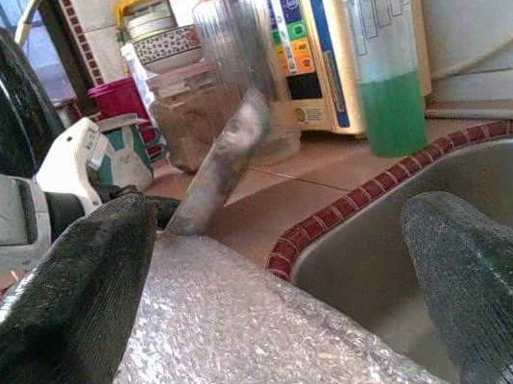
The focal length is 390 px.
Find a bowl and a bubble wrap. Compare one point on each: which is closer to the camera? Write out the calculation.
Bowl: pixel (165, 51), depth ≈ 49.6 cm
Bubble wrap: pixel (232, 347), depth ≈ 18.7 cm
Depths: 18.7 < 49.6
Closer: bubble wrap
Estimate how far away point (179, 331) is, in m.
0.212
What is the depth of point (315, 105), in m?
0.472
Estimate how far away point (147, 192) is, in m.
0.541
